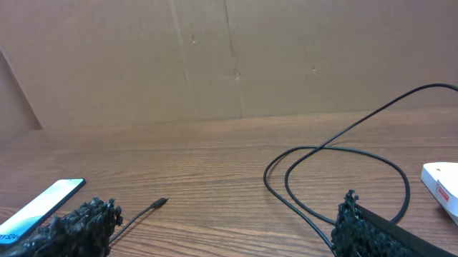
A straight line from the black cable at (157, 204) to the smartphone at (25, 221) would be 236 mm long.
